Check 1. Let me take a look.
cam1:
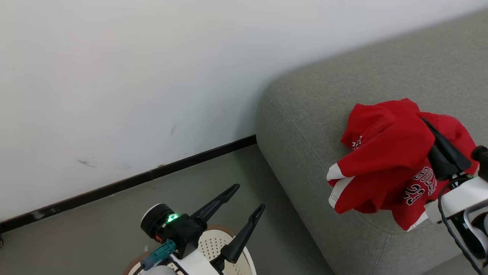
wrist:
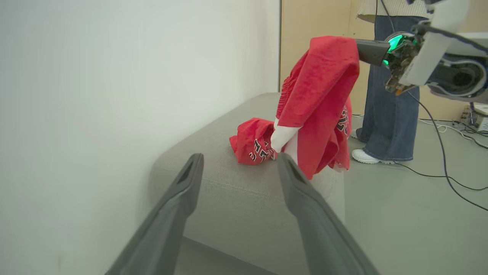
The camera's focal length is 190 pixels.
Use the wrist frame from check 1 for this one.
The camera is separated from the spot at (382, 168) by 1033 mm.
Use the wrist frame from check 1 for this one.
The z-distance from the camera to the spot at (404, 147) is 914 mm.
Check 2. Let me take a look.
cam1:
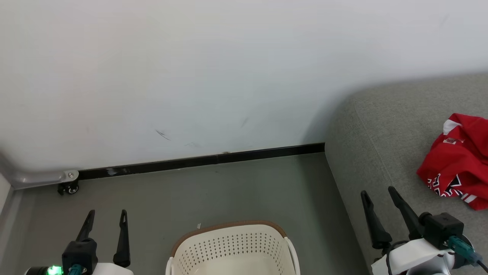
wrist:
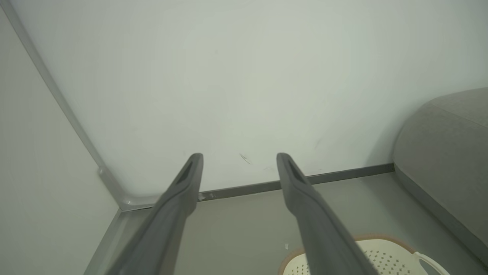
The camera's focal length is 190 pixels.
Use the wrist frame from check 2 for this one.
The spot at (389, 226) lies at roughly 545 mm from the camera.
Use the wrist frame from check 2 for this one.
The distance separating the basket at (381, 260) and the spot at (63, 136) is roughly 860 mm.
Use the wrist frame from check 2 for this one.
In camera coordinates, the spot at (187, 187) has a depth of 81 mm.
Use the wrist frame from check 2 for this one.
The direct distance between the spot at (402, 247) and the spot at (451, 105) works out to 392 mm.
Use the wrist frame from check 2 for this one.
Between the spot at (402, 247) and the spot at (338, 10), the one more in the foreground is the spot at (402, 247).
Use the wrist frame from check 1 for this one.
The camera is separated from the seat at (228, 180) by 460 mm.
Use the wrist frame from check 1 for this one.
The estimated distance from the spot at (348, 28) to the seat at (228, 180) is 1752 mm.
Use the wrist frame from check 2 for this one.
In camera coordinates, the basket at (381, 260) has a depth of 391 mm.
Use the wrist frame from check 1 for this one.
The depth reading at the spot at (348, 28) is 1544 mm.
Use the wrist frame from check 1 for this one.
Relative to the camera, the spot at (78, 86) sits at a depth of 424 mm.
